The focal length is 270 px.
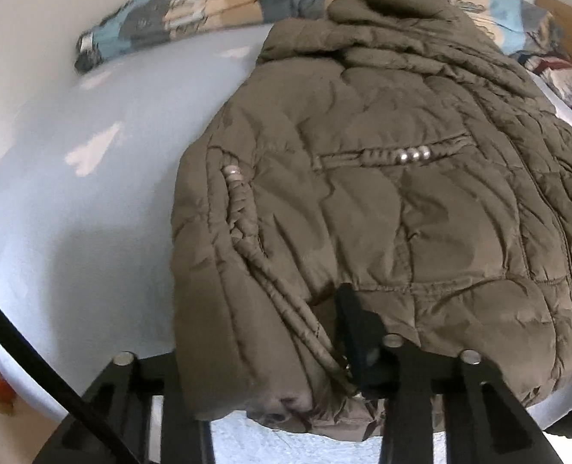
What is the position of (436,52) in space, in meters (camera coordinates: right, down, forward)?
(0.172, -0.207, 0.216)

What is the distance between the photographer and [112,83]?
0.388 m

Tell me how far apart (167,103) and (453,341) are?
363 mm

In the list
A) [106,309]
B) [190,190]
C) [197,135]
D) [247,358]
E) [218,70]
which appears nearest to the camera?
[247,358]

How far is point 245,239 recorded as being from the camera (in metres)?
0.113

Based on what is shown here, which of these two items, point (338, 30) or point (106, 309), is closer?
point (106, 309)

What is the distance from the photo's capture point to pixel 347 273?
11.8cm

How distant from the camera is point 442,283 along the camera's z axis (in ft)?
0.363

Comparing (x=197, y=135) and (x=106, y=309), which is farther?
(x=197, y=135)

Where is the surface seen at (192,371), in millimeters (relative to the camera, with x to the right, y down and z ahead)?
(-27, 40, 65)

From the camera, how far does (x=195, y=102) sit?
0.901 ft

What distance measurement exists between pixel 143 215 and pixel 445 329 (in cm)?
20.9

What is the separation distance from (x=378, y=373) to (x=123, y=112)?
0.399 m

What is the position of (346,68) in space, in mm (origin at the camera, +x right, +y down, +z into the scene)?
(64, -176, 241)

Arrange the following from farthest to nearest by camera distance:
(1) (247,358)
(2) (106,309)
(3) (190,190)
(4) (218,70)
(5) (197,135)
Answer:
(4) (218,70), (5) (197,135), (2) (106,309), (3) (190,190), (1) (247,358)

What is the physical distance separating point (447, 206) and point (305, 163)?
0.087 m

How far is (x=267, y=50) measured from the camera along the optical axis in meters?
0.263

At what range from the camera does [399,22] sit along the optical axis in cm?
23.6

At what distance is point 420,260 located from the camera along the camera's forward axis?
0.119 meters

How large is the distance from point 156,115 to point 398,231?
0.292 meters

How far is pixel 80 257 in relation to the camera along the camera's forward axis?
6.52 inches

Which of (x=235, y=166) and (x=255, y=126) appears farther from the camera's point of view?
(x=255, y=126)

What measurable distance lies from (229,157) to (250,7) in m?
0.649
